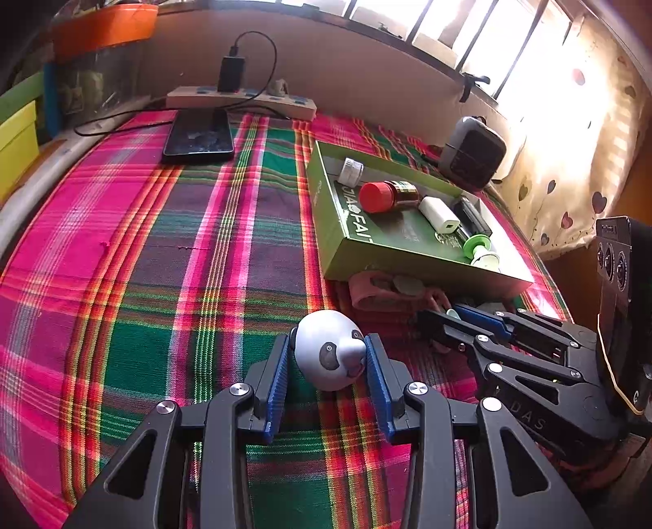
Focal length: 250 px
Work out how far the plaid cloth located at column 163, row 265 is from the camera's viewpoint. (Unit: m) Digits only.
0.131
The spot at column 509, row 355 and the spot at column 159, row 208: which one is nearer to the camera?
spot at column 509, row 355
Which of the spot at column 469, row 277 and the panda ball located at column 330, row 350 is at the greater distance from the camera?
spot at column 469, row 277
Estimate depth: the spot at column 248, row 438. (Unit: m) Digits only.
0.064
